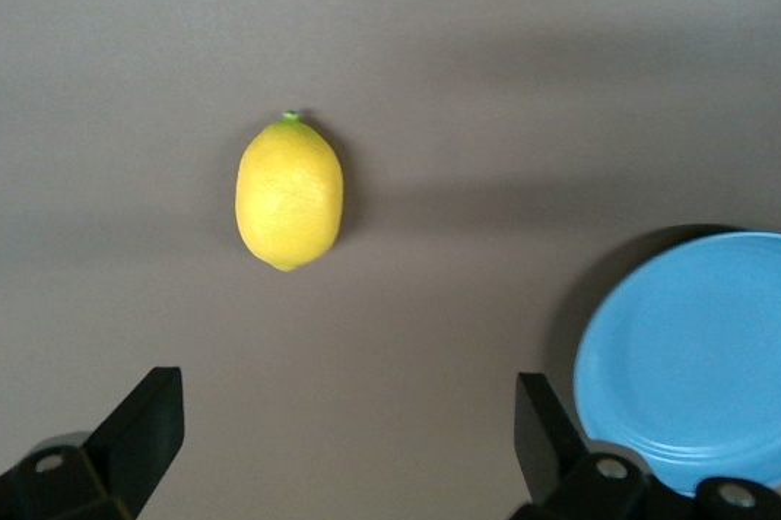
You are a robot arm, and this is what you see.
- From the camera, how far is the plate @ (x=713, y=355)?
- 0.385 meters
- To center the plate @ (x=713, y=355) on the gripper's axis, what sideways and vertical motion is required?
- right: 0.234 meters, down: 0.073 meters
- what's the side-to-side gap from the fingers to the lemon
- left: 0.044 meters
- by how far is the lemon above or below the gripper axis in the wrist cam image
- up: 0.048 meters
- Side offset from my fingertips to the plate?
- right: 0.234 meters
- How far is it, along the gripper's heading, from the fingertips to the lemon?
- 0.154 meters
